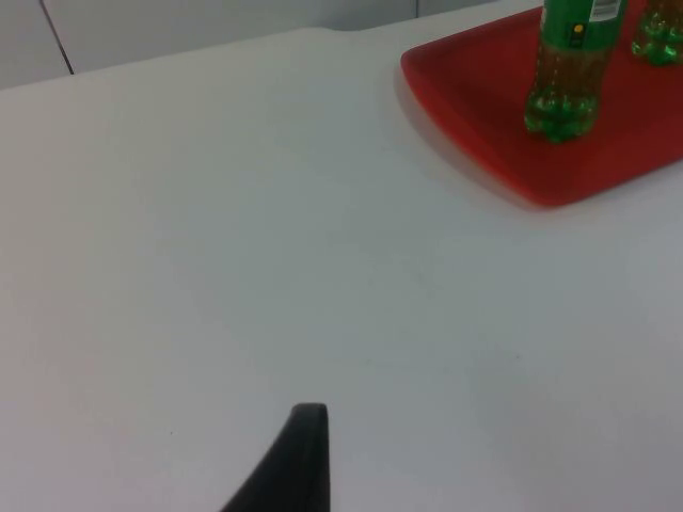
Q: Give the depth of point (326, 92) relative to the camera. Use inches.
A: About 26.0 in
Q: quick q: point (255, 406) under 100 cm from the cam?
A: Yes
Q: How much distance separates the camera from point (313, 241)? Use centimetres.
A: About 52.9 cm
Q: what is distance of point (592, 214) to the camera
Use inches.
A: About 21.0 in
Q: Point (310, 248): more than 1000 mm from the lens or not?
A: No
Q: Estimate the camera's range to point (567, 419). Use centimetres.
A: About 41.9 cm
